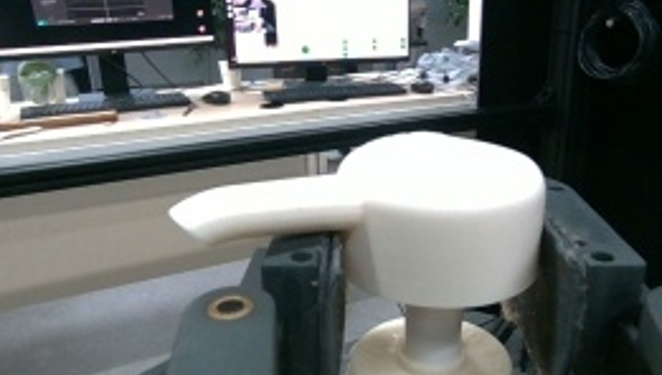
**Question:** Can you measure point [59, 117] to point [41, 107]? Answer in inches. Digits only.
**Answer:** 6.8

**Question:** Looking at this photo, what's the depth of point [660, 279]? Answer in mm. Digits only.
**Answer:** 1173

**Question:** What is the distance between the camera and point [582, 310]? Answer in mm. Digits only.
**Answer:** 75

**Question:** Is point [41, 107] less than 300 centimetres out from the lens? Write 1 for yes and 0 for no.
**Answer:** 1

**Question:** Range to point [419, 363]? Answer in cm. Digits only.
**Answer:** 9.4

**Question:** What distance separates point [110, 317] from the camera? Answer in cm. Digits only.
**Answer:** 198.1

